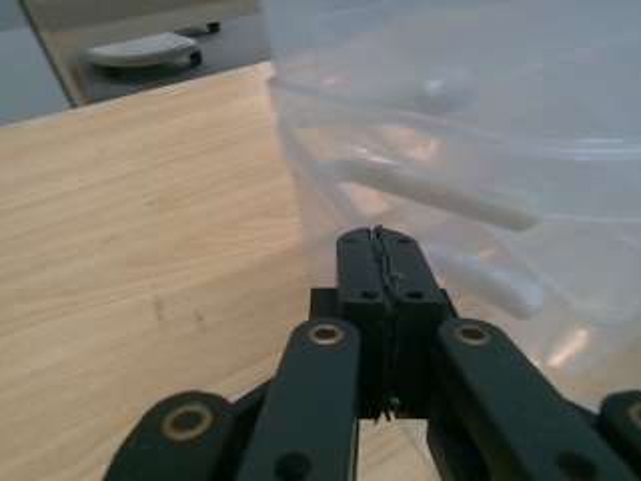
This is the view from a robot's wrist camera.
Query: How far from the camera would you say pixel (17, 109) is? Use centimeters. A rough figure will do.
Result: 123 centimeters.
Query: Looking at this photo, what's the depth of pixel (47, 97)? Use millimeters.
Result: 1243 millimeters.
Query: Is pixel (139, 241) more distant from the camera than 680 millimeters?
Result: No.
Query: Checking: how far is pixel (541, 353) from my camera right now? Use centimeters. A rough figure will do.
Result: 24 centimeters.
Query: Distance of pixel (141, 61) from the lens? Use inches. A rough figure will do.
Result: 68 inches.
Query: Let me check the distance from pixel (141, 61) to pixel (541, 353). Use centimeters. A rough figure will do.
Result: 187 centimeters.
